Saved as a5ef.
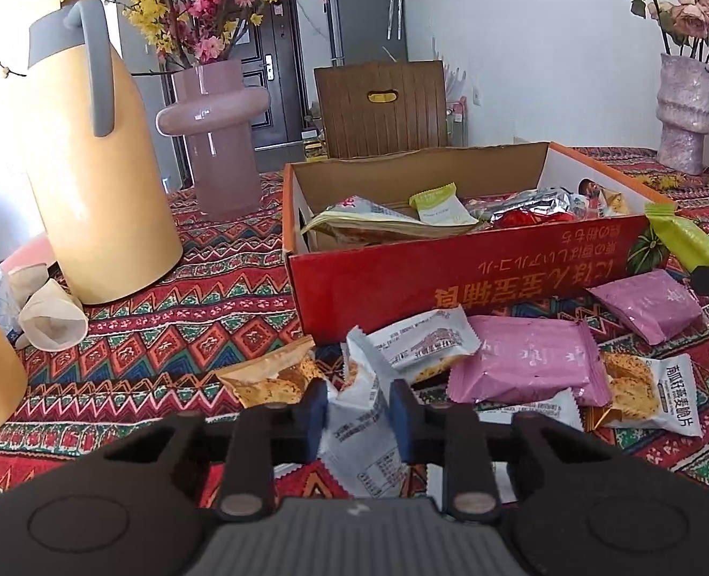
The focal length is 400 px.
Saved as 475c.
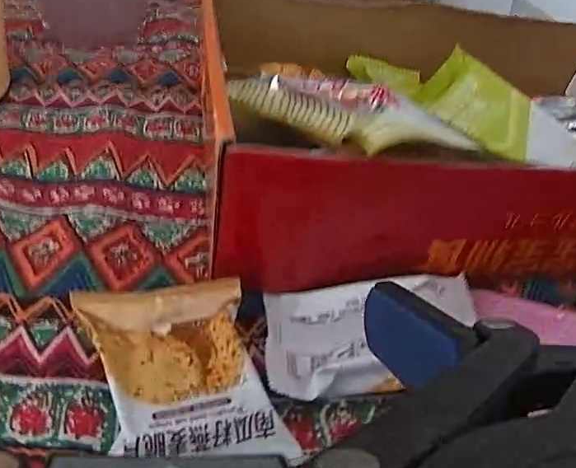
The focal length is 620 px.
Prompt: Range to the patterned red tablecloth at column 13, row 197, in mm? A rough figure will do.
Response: Approx. 284 mm.

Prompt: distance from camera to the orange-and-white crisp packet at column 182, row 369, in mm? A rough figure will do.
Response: Approx. 205 mm.

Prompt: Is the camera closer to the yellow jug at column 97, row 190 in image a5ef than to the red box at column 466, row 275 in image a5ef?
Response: No.

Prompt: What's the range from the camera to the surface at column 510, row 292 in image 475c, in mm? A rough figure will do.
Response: Approx. 283 mm.

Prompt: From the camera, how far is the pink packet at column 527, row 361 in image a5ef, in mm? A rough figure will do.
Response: Approx. 208 mm.

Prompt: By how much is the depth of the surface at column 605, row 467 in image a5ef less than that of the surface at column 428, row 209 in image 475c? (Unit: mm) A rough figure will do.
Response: 176 mm.

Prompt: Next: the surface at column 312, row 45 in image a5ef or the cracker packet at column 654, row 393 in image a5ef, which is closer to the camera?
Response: The cracker packet at column 654, row 393 in image a5ef.

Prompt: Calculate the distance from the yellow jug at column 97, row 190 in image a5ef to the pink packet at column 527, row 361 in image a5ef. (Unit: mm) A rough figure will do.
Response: Approx. 362 mm.

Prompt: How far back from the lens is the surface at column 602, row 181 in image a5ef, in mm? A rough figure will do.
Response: Approx. 358 mm.

